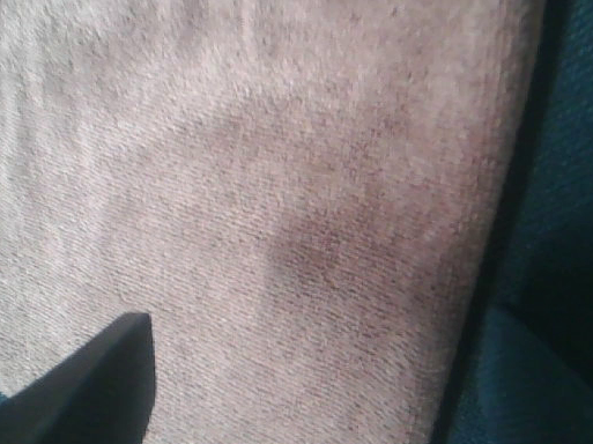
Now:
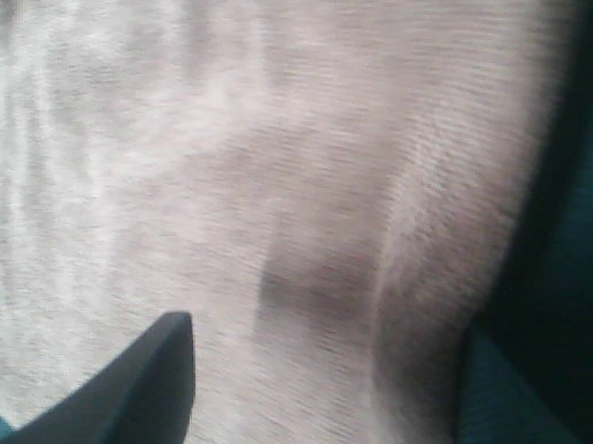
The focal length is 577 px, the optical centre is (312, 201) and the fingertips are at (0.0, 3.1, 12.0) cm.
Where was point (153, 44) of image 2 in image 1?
[146, 18]
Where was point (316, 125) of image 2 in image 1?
[304, 93]
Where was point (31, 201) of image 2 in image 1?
[20, 172]
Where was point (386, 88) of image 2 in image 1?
[373, 58]
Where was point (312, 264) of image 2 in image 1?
[304, 222]
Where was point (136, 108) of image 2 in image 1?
[129, 79]
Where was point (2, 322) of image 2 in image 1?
out of view
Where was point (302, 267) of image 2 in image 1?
[291, 224]
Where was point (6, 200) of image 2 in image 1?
out of view
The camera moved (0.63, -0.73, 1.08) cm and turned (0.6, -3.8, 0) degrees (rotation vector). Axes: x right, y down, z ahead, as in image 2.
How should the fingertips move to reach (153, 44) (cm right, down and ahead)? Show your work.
Match in image 1: (146, 18)
Lens distortion: small
Without the rotation = (146, 18) rotated by (-0.6, 3.8, 0) degrees = (187, 28)
Parallax in x = 187 - 153 = 34 px
Pixels from centre = 187 - 312 = -125 px
Depth = (focal length * move right - pixels from centre * move ahead) / parallax = (577 * 0.63 - (-125) * 1.08) / 34 = (363.51 - (-135)) / 34 = 498.51 / 34 = 14.7 cm
Right of the camera = (x - centre x) * depth / focal length = (153 - 312) * 14.7 / 577 = -4.1 cm
Down from the camera = (y - centre y) * depth / focal length = (44 - 201) * 14.7 / 577 = -4.0 cm
Offset = (right, down, depth) - fingertips = (-4.1, -4.0, 14.7) - (0.0, 3.1, 12.0) = (-4.1, -7.1, 2.7) cm
Between the fingers? no
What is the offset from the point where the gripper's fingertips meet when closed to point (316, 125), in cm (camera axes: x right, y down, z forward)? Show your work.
Match in image 1: (304, 93)
Lens distortion: small
Without the rotation = (304, 93) rotated by (-0.6, 3.8, 0) degrees = (342, 99)
Parallax in x = 342 - 316 = 26 px
Pixels from centre = 342 - 312 = 30 px
Depth = (focal length * move right - pixels from centre * move ahead) / parallax = (577 * 0.63 - 30 * 1.08) / 26 = (363.51 - 32.4) / 26 = 331.11 / 26 = 12.7 cm
Right of the camera = (x - centre x) * depth / focal length = (316 - 312) * 12.7 / 577 = 0.1 cm
Down from the camera = (y - centre y) * depth / focal length = (125 - 201) * 12.7 / 577 = -1.7 cm
Offset = (right, down, depth) - fingertips = (0.1, -1.7, 12.7) - (0.0, 3.1, 12.0) = (0.1, -4.8, 0.7) cm
Between the fingers? no
